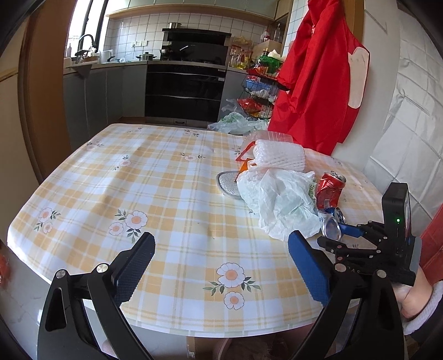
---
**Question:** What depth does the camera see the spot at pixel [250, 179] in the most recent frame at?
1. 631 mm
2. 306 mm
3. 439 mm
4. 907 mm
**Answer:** 2

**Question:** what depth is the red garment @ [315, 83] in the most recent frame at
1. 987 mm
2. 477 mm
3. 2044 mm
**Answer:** 2

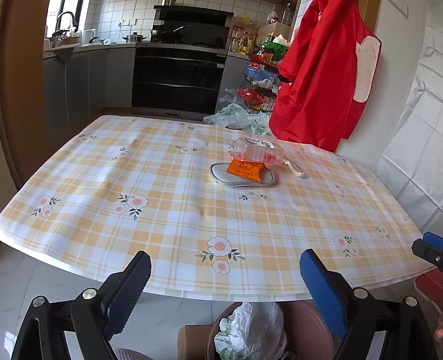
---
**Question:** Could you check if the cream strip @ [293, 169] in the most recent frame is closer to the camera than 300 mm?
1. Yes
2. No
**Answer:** 2

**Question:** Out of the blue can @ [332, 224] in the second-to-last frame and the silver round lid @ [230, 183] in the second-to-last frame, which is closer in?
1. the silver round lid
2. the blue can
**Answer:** 2

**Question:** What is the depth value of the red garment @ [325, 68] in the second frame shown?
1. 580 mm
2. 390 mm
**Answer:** 1

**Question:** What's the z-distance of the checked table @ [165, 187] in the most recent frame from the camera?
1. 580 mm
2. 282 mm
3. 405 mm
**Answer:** 3

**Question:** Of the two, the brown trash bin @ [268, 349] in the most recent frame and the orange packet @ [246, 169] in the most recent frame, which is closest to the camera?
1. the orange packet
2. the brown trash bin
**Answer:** 2

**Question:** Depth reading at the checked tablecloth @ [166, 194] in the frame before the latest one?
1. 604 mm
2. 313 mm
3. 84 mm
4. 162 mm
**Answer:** 2

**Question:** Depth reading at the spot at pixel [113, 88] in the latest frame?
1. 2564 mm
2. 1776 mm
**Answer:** 2

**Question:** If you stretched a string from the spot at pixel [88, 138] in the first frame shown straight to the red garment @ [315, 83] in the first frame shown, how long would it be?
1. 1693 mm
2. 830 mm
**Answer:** 1

